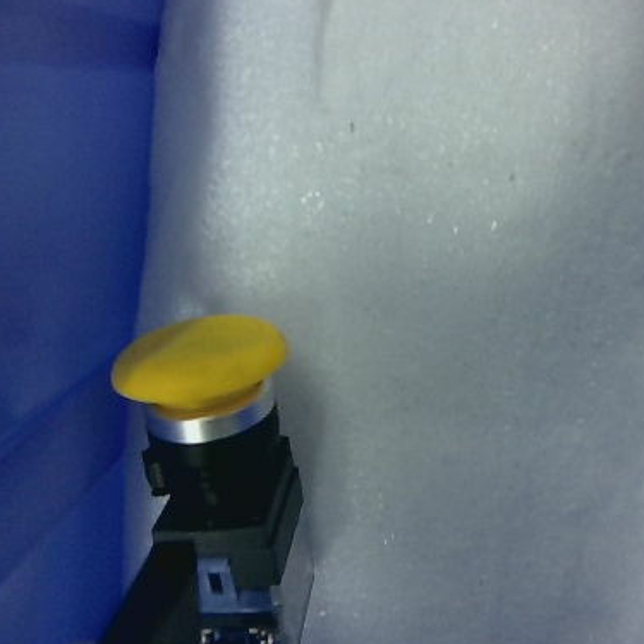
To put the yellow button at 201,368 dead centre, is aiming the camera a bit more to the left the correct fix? yes
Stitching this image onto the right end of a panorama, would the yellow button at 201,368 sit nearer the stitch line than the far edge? yes
